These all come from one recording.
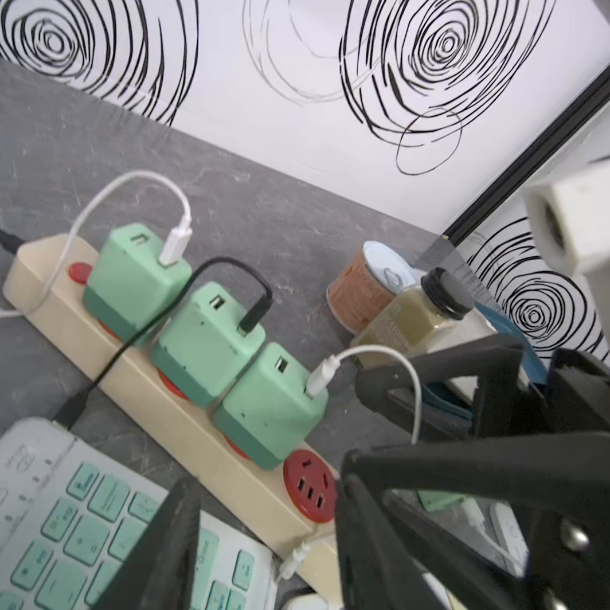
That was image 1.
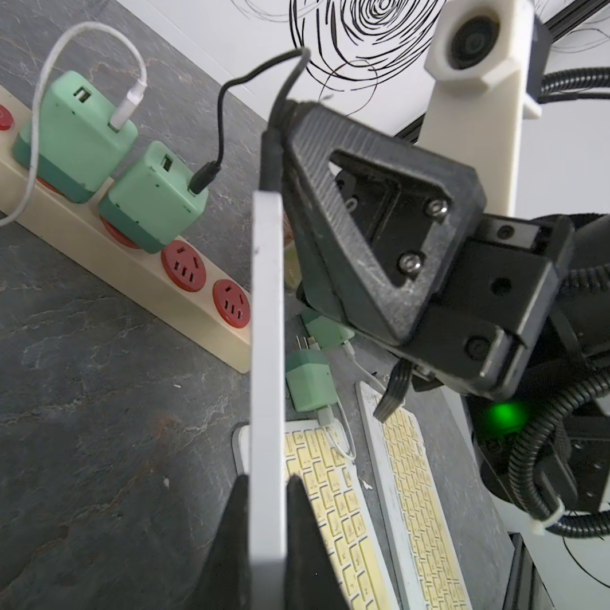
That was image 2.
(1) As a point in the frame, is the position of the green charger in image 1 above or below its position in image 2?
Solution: below
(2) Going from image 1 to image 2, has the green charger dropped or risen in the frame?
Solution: risen
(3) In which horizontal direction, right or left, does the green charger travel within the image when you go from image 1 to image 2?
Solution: left
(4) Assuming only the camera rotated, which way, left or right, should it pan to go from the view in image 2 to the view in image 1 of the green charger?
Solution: left
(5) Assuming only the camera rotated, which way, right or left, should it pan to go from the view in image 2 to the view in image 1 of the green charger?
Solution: left
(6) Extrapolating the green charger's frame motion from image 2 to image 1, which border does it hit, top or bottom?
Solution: bottom
